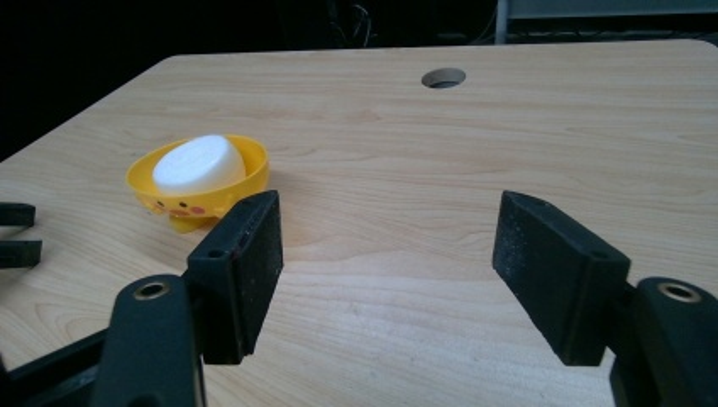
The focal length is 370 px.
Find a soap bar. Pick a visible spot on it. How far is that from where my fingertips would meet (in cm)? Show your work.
Where the fingertips would meet: pixel (387, 224), depth: about 11.2 cm
Soap bar: pixel (200, 167), depth: about 26.9 cm
Ahead = object depth - fingertip depth = 26.9 - 11.2 = 15.7 cm
Right of the fingertips: about -12.4 cm
Down from the fingertips: about -3.3 cm
Distance = sqrt(ahead^2 + right^2 + down^2) = sqrt(15.7^2 + (-12.4)^2 + (-3.3)^2) = 20.3 cm
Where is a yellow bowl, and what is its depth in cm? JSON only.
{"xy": [190, 207], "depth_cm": 26.6}
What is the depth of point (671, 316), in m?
0.058
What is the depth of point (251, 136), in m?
0.411
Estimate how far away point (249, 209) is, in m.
0.090
